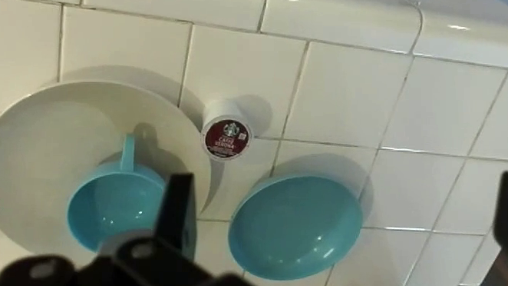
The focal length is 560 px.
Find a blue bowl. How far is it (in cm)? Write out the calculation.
Pixel: (296, 223)
Edge pixels: (230, 227), (360, 227)
Size in pixels = 360 - 230 = 130 px
Real size ≈ 14.0 cm
Distance = focal length * real size / size in pixels = 560 * 14.0 / 130 = 60.3 cm
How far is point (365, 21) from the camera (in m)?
0.532
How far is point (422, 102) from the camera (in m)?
0.589
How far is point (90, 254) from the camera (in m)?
0.602
